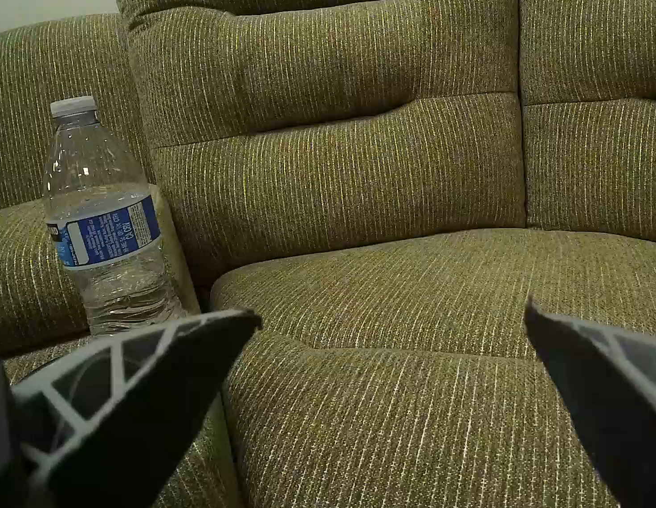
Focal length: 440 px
Q1. Can you estimate how far the point at x=228, y=221 is from the point at x=263, y=296? [centimeters] Reply in plain English.
A1. The direct distance between the point at x=263, y=296 and the point at x=228, y=221 works out to 19.5 cm.

Q2. If I drew a straight line from the point at x=261, y=83 to the point at x=445, y=22, how long would it be? [centimeters] Reply in plain English.
A2. Measured point to point, the point at x=261, y=83 and the point at x=445, y=22 are 30.5 cm apart.

Q3. Range to the point at x=634, y=434? [centimeters] Reply in plain English.
A3. From the viewpoint of this photo, the point at x=634, y=434 is 7.0 cm away.

Q4. What's the distance to the point at x=228, y=221 from the camera position? [centimeters] Reply in plain English.
A4. Along the camera's viewing axis, the point at x=228, y=221 is 70.0 cm out.

Q5. How long would a straight line from the point at x=634, y=434 to the point at x=163, y=111 be? [centimeters] Reply in plain English.
A5. Straight-line distance, the point at x=634, y=434 to the point at x=163, y=111: 74.5 cm.

Q6. distance camera the point at x=445, y=22
[centimeters] Reply in plain English.
A6. The z-distance from the camera to the point at x=445, y=22 is 60.8 cm.

